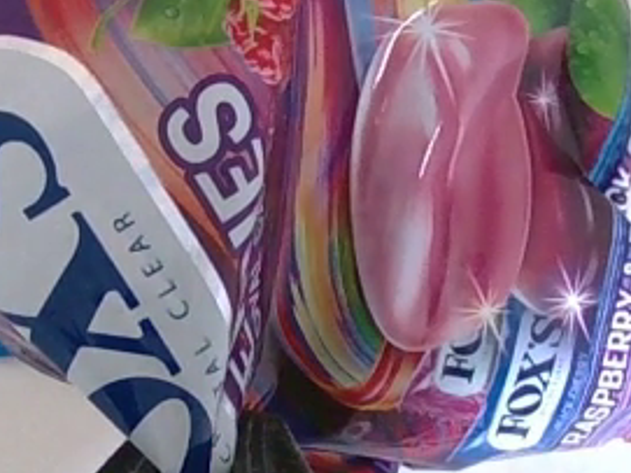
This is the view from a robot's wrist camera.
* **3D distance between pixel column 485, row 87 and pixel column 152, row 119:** 5.5 cm
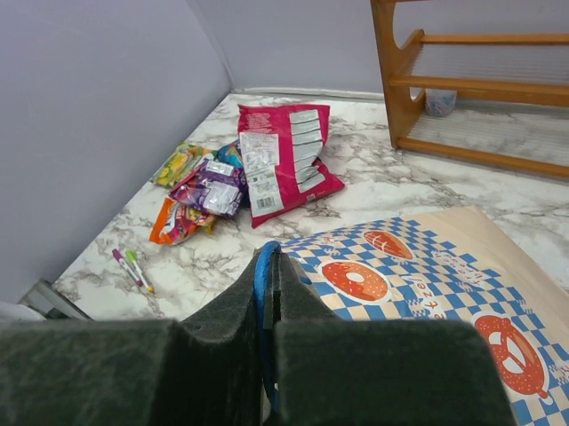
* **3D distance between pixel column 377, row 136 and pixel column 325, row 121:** 11.8 cm
